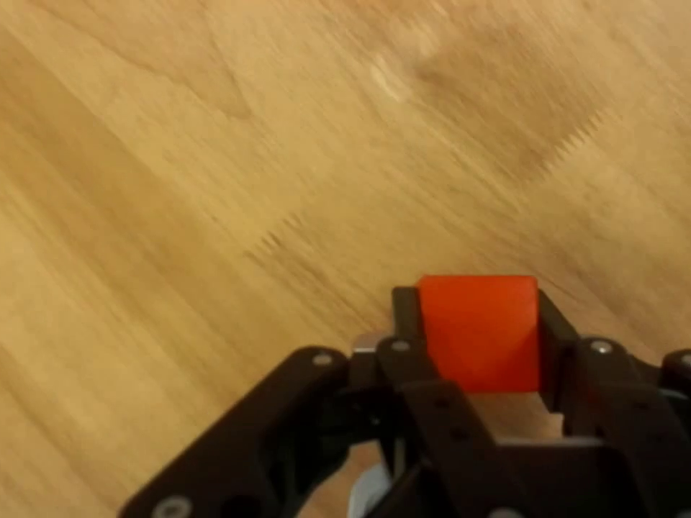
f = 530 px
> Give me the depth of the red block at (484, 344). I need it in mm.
143 mm.
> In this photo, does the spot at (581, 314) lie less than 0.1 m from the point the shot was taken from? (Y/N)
N.
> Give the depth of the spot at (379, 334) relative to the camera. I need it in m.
0.145 m.
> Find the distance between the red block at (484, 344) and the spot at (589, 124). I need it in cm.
9.3 cm.
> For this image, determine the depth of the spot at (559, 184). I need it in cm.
18.0 cm.
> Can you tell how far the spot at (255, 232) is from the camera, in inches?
7.2 in.
